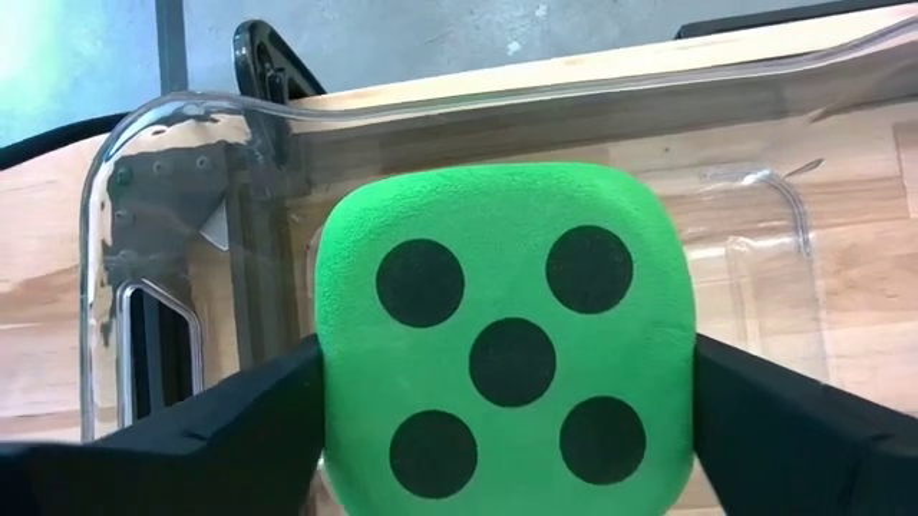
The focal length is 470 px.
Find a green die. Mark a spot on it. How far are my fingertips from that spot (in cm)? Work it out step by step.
Where the fingertips would meet: at (506, 343), depth ≈ 11.0 cm
Green die: at (505, 306), depth ≈ 9.0 cm
Forward = object depth − fingertip depth = 9.0 − 11.0 = -2.0 cm
Right of the fingertips ≈ -0.2 cm
Down from the fingertips ≈ -1.1 cm
Distance = √(forward² + right² + down²) = √((-2.0)² + (-0.2)² + (-1.1)²) = 2.3 cm
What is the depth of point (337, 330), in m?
0.09
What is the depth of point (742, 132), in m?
0.21
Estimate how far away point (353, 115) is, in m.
0.21
